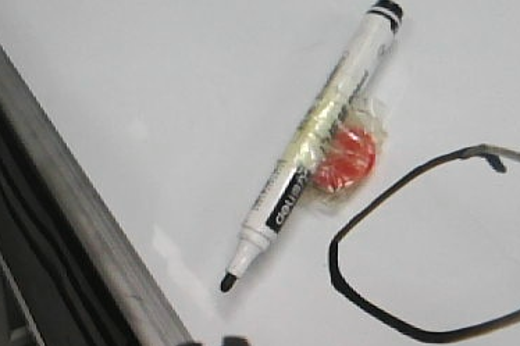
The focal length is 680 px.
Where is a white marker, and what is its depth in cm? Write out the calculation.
Location: (373, 39)
Endpoints: (223, 291), (393, 2)
Size in pixels = sqrt((393 - 223)**2 + (291 - 2)**2) = 335 px
Physical size ~ 14.1 cm
Distance from the camera = focal length * physical size / size in pixels = 680 * 14.1 / 335 = 28.6 cm
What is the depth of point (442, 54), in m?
0.284
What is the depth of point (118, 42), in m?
0.374
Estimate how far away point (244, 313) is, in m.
0.279
